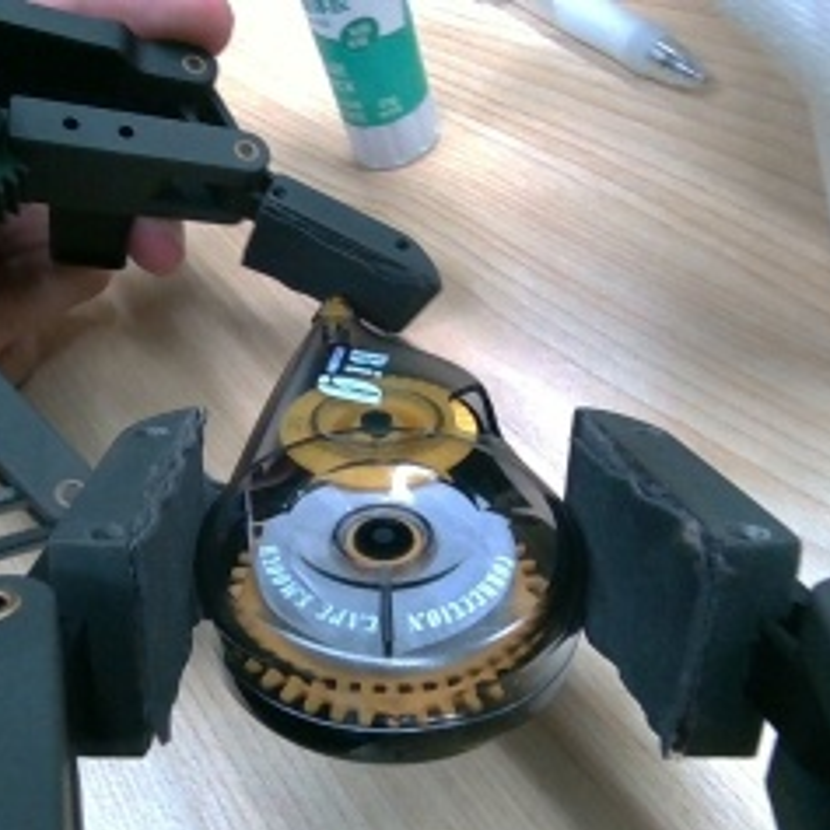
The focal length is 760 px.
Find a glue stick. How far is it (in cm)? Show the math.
Location: (369, 61)
Opposite edges: (335, 88), (422, 60)
Size in the image = sqrt((422 - 335)**2 + (88 - 60)**2) = 91 px
Real size ~ 2.3 cm
Depth = focal length * real size / size in the image = 760 * 2.3 / 91 = 19.2 cm
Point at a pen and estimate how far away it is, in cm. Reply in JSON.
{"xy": [642, 33], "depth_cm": 19.4}
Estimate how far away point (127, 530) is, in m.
0.07
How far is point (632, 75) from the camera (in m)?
0.20
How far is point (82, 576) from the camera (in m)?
0.07
